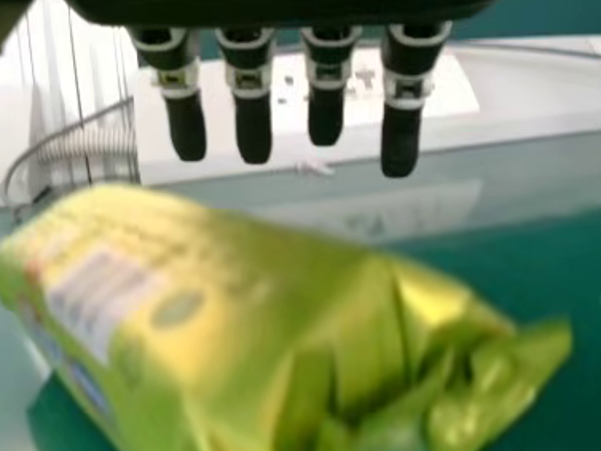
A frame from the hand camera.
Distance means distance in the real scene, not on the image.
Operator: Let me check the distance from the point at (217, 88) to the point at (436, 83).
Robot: about 19.4 cm
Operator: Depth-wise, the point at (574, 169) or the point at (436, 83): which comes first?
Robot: the point at (574, 169)
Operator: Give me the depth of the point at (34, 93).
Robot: about 49.5 cm
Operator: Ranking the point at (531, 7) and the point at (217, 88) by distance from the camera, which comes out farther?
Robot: the point at (531, 7)
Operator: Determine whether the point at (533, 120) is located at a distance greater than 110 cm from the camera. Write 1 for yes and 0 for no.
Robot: 0
